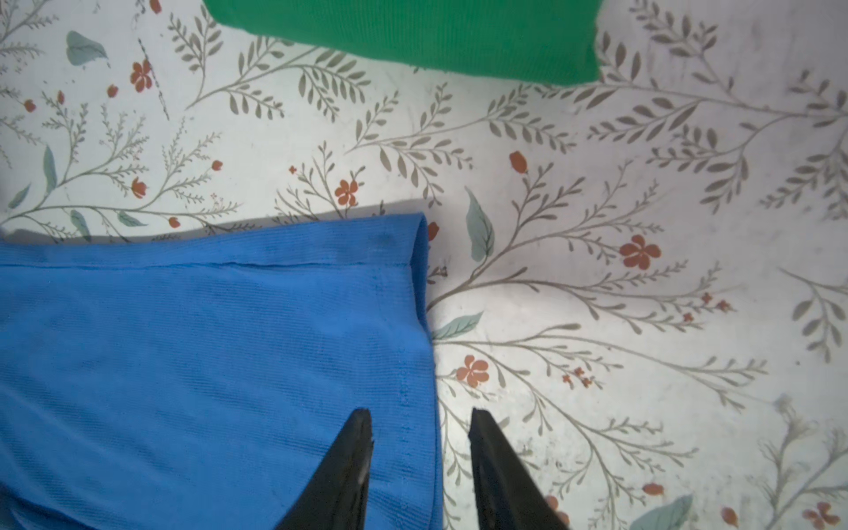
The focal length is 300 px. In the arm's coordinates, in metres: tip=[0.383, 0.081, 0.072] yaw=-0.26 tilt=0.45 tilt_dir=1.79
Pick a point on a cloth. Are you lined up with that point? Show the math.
Cloth: at (192, 361)
Going straight down, the gripper lands at: (443, 355)
Gap right in the image ≈ -0.153 m
Gap up in the image ≈ -0.015 m
Image right, in the arm's axes = (cos(yaw), sin(yaw)) = (cos(-0.26), sin(-0.26)) = (0.966, -0.257)
Image up, in the arm's axes = (-sin(yaw), cos(yaw)) = (0.257, 0.966)
Move = gap right * image right + gap up * image up = -0.153 * (0.966, -0.257) + (-0.015) * (0.257, 0.966) = (-0.152, 0.025) m
Target = tip + move = (0.383, 0.081) + (-0.152, 0.025) = (0.231, 0.106) m
Length of the move = sqrt((-0.152)^2 + 0.025^2) = 0.154 m
Lined up (within 0.02 m)? 0.154 >= 0.02, so no
